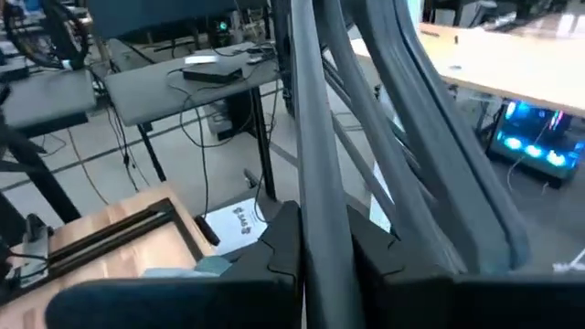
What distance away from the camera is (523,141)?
1.948 metres

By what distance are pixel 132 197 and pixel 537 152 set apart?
232.9cm

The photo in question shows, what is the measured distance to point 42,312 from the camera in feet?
1.982

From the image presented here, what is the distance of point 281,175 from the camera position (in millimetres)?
2051

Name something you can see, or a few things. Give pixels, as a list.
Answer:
- hanger (322, 215)

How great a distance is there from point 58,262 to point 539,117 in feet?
8.135

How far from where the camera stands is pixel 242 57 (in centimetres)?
103.7

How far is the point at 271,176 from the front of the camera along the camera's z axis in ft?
5.278

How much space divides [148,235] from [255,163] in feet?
4.714

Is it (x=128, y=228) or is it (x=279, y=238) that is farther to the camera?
(x=128, y=228)

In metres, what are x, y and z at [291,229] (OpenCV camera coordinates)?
(0.001, 0.017, 0.079)

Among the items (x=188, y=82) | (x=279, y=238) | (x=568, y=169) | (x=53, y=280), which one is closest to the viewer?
(x=279, y=238)

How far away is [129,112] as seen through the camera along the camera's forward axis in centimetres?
80.9

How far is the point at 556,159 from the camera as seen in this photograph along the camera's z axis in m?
1.834

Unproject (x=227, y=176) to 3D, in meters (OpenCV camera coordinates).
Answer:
(-0.432, 0.081, 2.069)

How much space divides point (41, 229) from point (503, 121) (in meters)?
2.502

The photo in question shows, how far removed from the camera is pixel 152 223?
76.8cm
